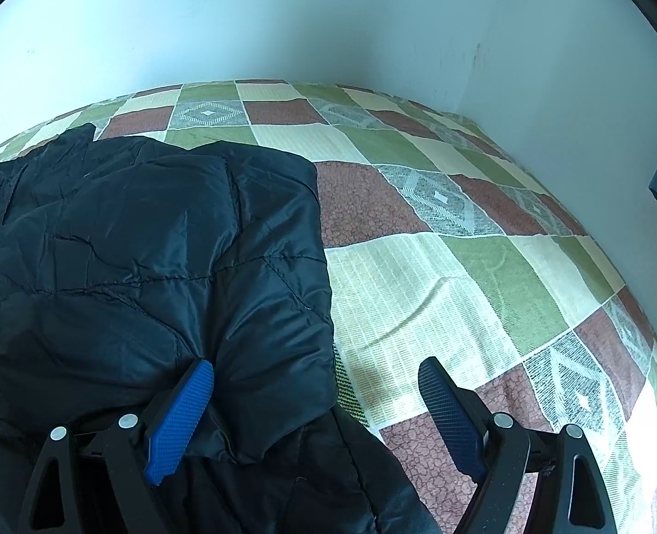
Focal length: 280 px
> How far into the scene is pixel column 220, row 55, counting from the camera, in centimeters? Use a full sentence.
The z-distance from the camera to pixel column 220, row 55 is 42.3 centimeters.
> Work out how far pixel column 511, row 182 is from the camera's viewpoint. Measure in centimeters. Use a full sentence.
Along the camera's viewing axis, pixel column 511, row 182 is 37.2 centimeters out.
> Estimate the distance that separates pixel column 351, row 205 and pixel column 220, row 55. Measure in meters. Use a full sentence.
From pixel column 351, row 205 to pixel column 220, row 55 it is 0.497 meters.
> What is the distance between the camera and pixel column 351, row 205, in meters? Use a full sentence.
Seen from the camera, pixel column 351, row 205 lies at a depth of 0.210 meters.
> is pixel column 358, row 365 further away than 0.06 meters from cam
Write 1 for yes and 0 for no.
1
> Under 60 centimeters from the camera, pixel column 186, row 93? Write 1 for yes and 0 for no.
1
